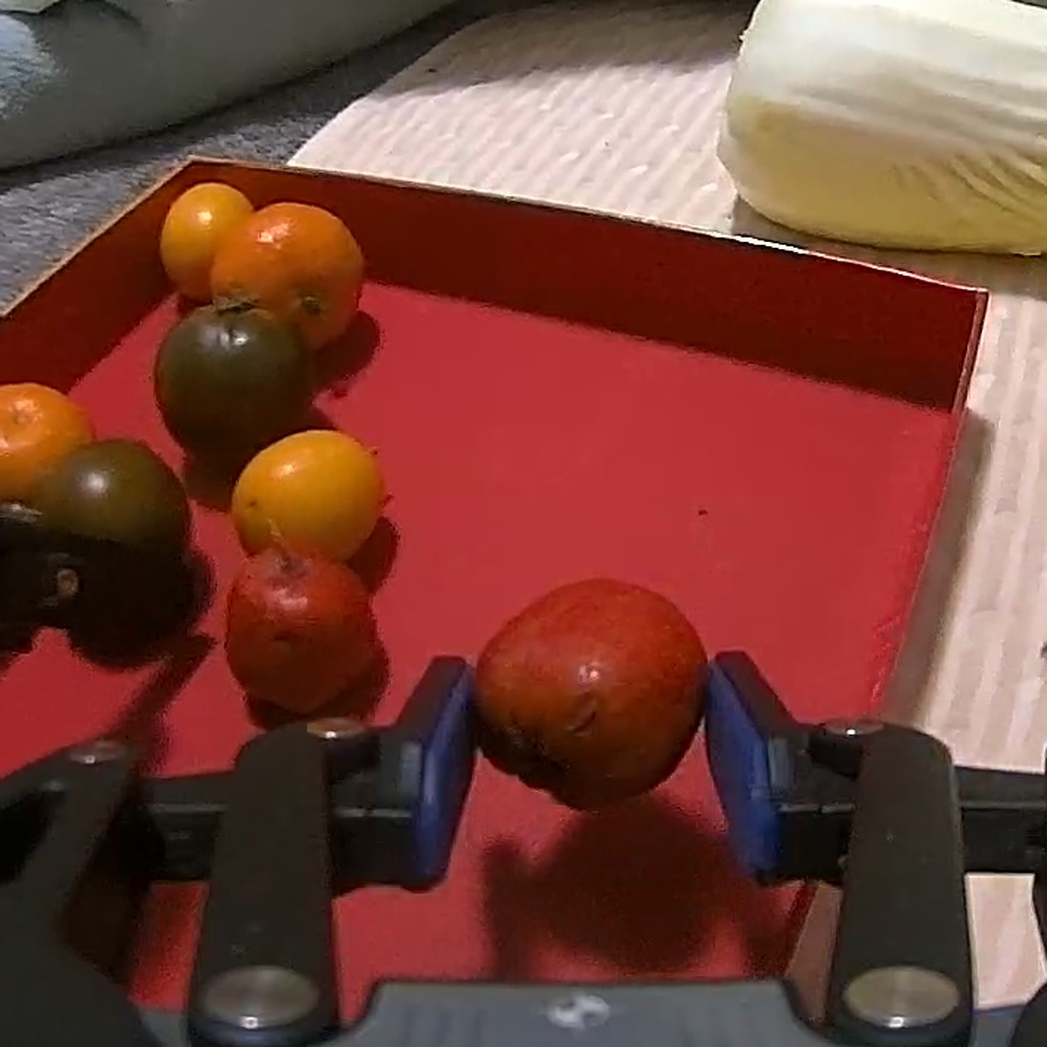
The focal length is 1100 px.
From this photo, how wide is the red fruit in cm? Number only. 2.9
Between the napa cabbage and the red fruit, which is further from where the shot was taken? napa cabbage
